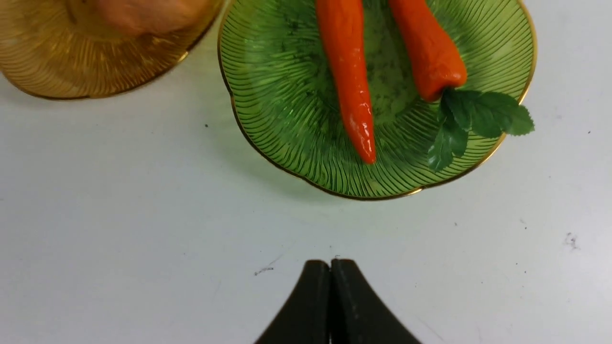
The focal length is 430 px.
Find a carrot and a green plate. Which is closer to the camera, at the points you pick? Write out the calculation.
Carrot: pixel (438, 66), depth: about 34.2 cm
Green plate: pixel (273, 60), depth: about 39.4 cm
Compare the depths: 34.2 < 39.4
Closer: carrot
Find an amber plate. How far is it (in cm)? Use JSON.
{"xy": [69, 60], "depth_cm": 40.7}
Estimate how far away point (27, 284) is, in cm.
38.7
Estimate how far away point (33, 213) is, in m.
0.40
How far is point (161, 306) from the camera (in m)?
0.37
